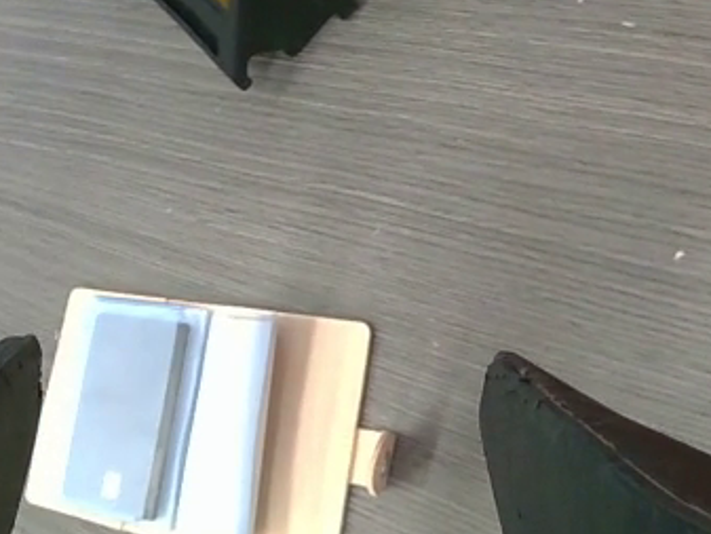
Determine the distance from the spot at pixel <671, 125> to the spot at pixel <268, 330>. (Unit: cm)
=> ~17.0 centimetres
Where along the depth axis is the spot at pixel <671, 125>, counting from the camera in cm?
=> 30.6 centimetres, roughly.
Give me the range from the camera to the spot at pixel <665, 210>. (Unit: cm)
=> It's 30.0 centimetres away.
